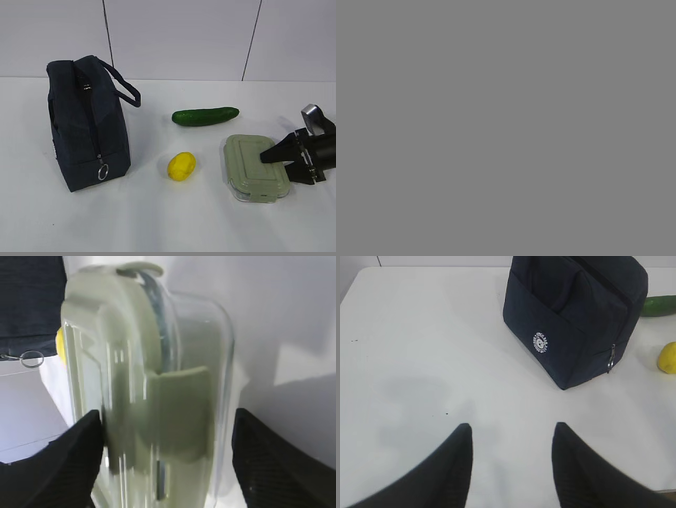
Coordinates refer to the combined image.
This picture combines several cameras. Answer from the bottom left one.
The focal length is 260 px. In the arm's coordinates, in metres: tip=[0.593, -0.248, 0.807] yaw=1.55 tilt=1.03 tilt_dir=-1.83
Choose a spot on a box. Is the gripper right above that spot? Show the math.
Box: at (152, 413)
Going straight down, the gripper lands at: (167, 426)
Gap right in the image ≈ 0.023 m, after correcting for the viewing angle (in raw pixels, the point is left of the landing spot)
Gap up in the image ≈ 0.019 m
Image right, in the arm's axes = (cos(yaw), sin(yaw)) = (cos(1.55), sin(1.55)) = (0.021, 1.000)
Image up, in the arm's axes = (-sin(yaw), cos(yaw)) = (-1.000, 0.021)
Move = gap right · image right + gap up · image up = 0.023 · (0.021, 1.000) + 0.019 · (-1.000, 0.021) = (-0.019, 0.023) m
Target = tip + move = (0.593, -0.248) + (-0.019, 0.023) = (0.574, -0.225) m
Length of the move = √((-0.019)² + 0.023²) = 0.030 m
Lined up (within 0.02 m)? 0.030 ≥ 0.02, so no
